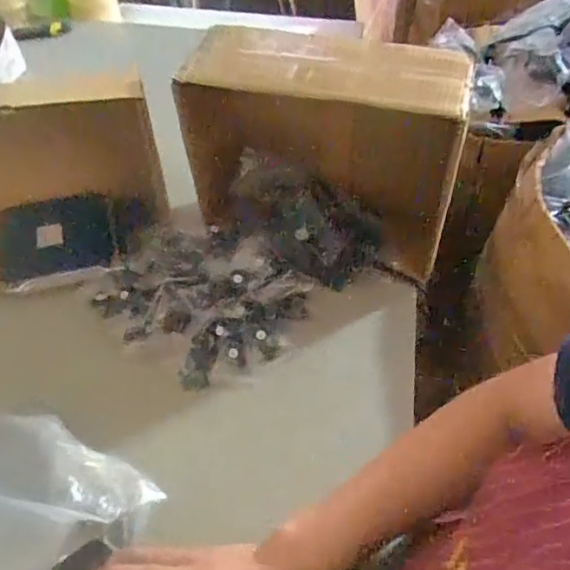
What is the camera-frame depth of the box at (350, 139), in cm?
66.9
